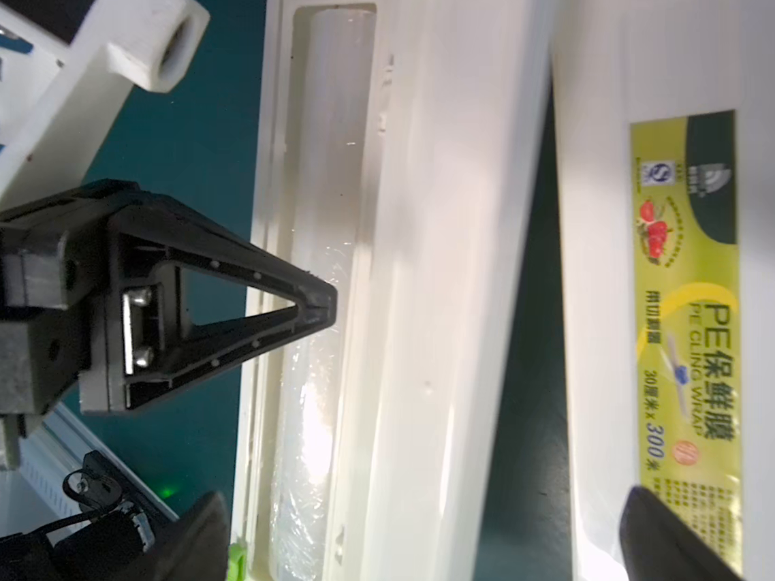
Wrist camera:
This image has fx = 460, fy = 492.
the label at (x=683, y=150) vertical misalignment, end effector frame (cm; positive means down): -5
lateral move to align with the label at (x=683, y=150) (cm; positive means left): -9
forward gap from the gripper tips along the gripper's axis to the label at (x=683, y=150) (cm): 9
